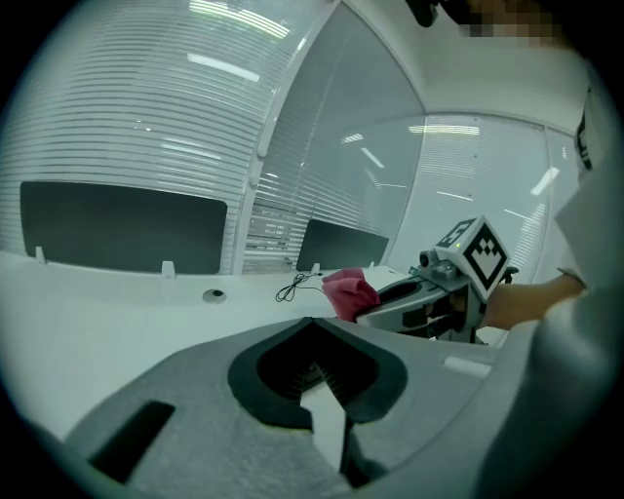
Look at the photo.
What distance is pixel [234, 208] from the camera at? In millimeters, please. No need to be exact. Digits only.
446
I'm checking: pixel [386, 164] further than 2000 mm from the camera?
no
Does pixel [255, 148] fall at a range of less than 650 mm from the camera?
yes
